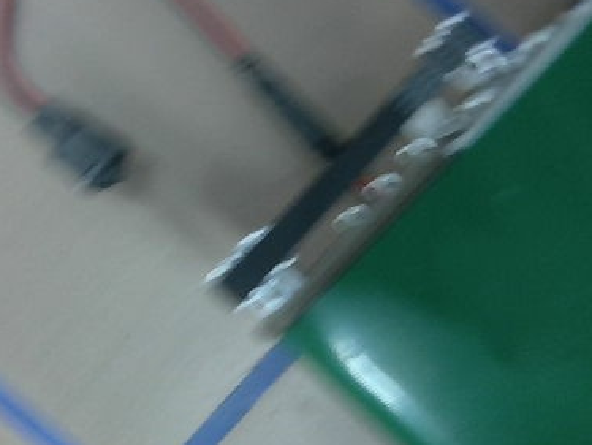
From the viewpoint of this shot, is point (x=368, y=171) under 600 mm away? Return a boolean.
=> True
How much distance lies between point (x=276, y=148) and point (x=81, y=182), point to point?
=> About 75 mm
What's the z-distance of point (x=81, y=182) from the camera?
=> About 276 mm
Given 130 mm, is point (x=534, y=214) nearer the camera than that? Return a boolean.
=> False
